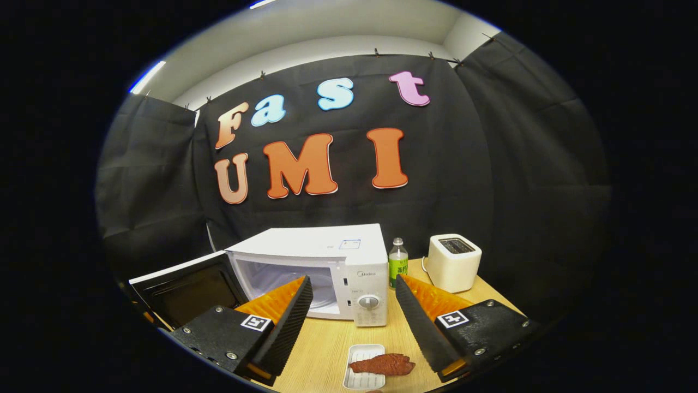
**Tell me if point column 402, row 297 is beyond 78 millimeters from the camera.**
Yep

**How much is the distance from point column 364, row 101 to point column 213, row 206? Report lengths in millimetres. Tell me briefly.**
Around 1037 millimeters.

**Where along the depth axis is point column 252, row 268, counting from the camera? Report lengths in millimetres. Tell me briefly.**
It's roughly 432 millimeters from the lens.

**what is distance between point column 264, row 157 and point column 269, row 282
Report lengths in millimetres. Tell me briefly.**
Around 642 millimeters.

**Looking at this photo, would you say point column 269, row 282 is nearer to the camera than point column 213, row 206?**
Yep

**Point column 364, row 101 is how far from the camera? Report lengths in millimetres. Tell me briefly.**
Around 700 millimeters.

**distance point column 252, row 268 and point column 374, row 135
Report lengths in millimetres. Tell me briefly.**
My estimate is 742 millimeters.

